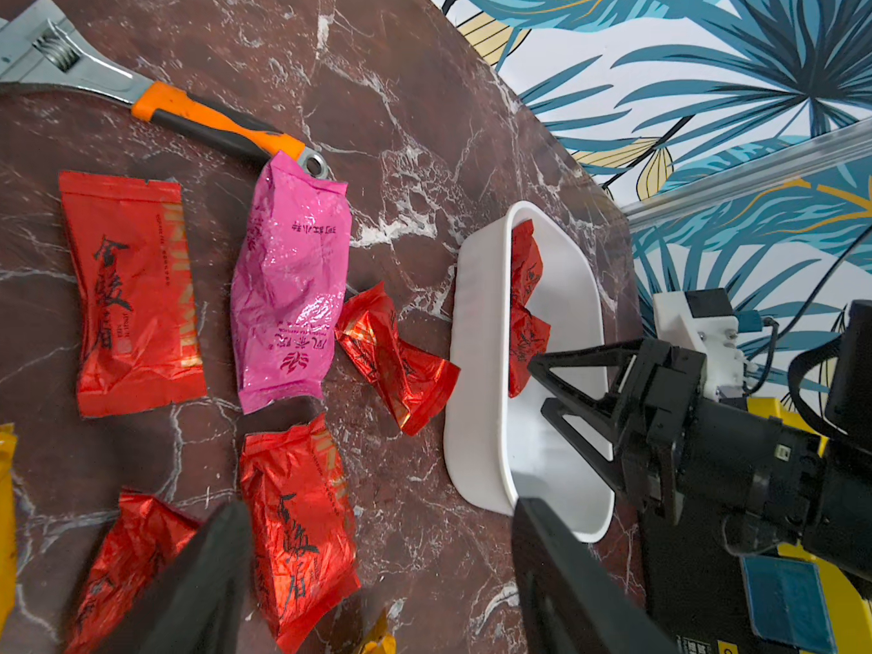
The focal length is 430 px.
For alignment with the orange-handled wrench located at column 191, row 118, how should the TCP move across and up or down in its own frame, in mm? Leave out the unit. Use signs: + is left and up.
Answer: 107, 50
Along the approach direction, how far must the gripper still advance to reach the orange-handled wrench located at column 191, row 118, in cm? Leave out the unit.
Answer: 19.4
